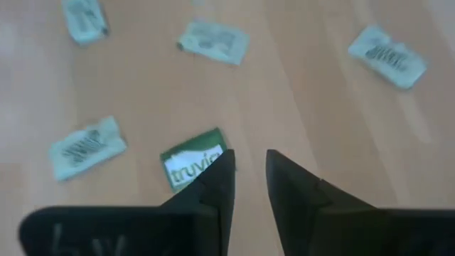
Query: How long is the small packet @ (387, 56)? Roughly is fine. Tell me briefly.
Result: Estimated 6cm.
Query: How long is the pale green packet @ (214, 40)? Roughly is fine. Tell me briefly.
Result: Estimated 6cm.
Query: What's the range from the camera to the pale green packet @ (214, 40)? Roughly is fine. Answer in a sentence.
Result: The camera is 21cm from the pale green packet @ (214, 40).
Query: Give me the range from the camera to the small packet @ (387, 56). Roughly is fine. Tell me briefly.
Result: About 20cm.
